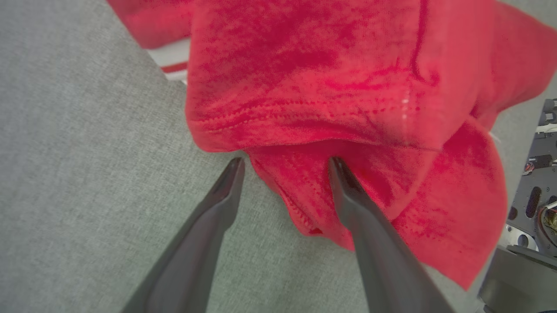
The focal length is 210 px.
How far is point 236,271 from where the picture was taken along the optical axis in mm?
113

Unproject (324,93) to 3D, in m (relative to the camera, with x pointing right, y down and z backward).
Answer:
(0.017, -0.021, -0.077)

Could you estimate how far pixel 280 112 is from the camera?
8.4cm

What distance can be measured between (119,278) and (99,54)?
0.124 m

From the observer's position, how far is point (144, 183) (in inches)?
4.41

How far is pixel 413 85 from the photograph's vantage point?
0.224 feet

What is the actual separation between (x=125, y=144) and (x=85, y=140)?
23mm

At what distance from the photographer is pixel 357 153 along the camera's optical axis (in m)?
0.105

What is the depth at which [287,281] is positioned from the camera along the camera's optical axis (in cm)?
11.6

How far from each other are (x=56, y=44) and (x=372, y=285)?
19.4cm

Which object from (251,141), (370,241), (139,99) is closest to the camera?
(370,241)

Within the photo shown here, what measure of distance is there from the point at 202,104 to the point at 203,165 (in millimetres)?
39

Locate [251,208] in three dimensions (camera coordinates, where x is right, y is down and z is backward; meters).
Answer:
(-0.014, 0.032, -0.116)

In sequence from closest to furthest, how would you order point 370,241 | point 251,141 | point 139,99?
point 370,241
point 251,141
point 139,99

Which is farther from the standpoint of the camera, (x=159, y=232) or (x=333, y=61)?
(x=159, y=232)

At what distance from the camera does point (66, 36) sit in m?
0.117

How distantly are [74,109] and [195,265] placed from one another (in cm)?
11.8

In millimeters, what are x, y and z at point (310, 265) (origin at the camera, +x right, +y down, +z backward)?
(18, 65, -118)

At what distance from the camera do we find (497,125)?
0.140m

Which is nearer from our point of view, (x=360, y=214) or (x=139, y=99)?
(x=360, y=214)

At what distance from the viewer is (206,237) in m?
0.066

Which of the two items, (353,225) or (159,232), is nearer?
(353,225)
